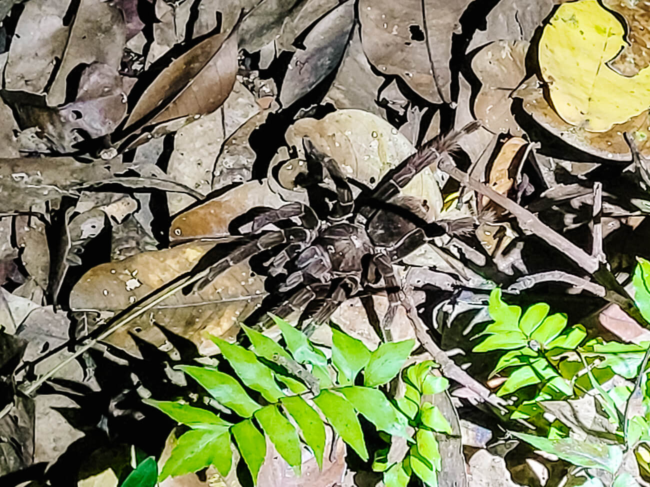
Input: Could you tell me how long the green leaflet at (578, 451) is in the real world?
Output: 5.2cm.
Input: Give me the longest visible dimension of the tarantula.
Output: 17.1cm.
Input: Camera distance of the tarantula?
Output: 49.8cm.
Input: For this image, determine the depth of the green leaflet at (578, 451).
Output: 43.8cm.
